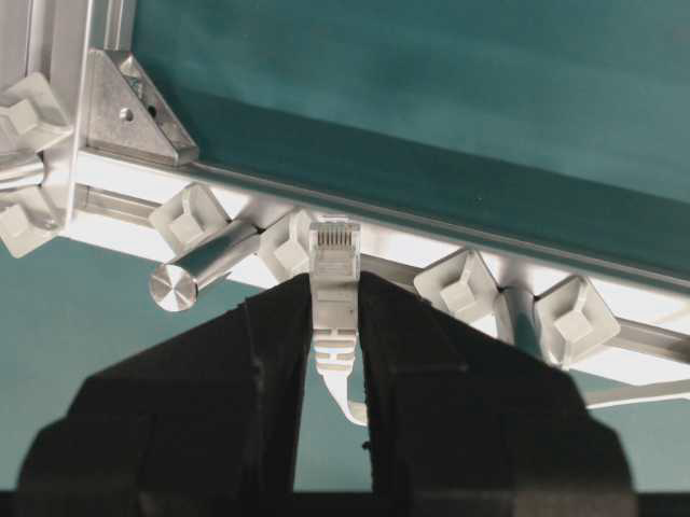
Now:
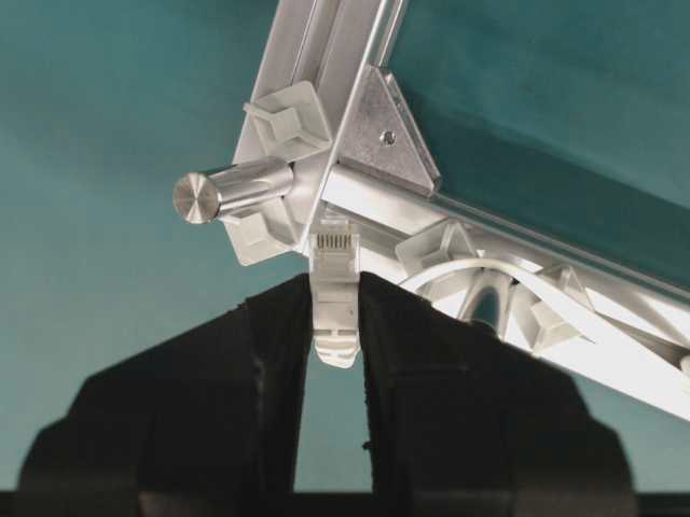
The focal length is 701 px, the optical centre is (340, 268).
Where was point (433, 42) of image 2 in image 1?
[169, 21]
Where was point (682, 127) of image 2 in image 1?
[400, 70]
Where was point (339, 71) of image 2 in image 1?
[65, 59]
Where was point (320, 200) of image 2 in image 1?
[77, 184]
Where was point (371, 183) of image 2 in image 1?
[119, 161]
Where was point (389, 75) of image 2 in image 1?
[130, 57]
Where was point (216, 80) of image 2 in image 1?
out of view
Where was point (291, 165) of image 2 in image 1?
[40, 154]
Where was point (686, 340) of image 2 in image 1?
[418, 262]
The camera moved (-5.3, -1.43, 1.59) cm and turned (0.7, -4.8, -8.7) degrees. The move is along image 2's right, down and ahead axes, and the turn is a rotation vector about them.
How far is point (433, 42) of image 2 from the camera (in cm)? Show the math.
Match in image 1: (169, 21)
Lens distortion: small
With the camera's turn undone = (169, 21) rotated by (-0.7, 4.8, 8.7) degrees = (268, 16)
Shift in x = 268 − 433 = -165 px
Pixels from centre = 268 − 340 = -72 px
Depth = (focal length × move right − pixels from centre × move ahead) ÷ shift = (701 × (-5.3) − (-72) × 1.59) ÷ (-165) = (-3715.3 − (-114.48)) ÷ (-165) = -3600.82 ÷ (-165) = 21.8 cm
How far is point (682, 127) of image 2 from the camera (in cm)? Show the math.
Match in image 1: (400, 70)
Lens distortion: small
With the camera's turn undone = (400, 70) rotated by (-0.7, 4.8, 8.7) degrees = (488, 93)
Shift in x = 488 − 682 = -194 px
Pixels from centre = 488 − 340 = 148 px
Depth = (focal length × move right − pixels from centre × move ahead) ÷ shift = (701 × (-5.3) − 148 × 1.59) ÷ (-194) = (-3715.3 − 235.32) ÷ (-194) = -3950.62 ÷ (-194) = 20.4 cm
